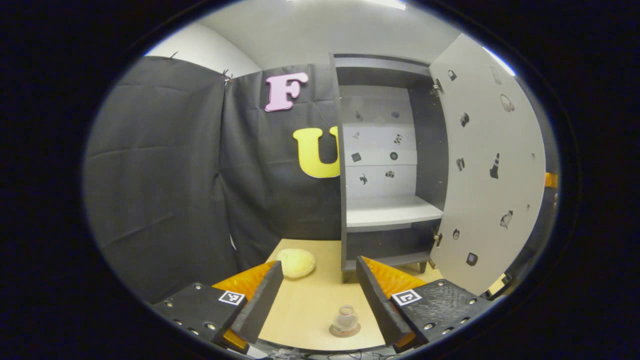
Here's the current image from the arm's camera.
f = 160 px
Is a grey cabinet visible? Yes
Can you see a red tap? No
Which lies at the greater depth: the spot at x=446, y=233 or the spot at x=251, y=223? Answer in a sentence. The spot at x=251, y=223 is the more distant one.
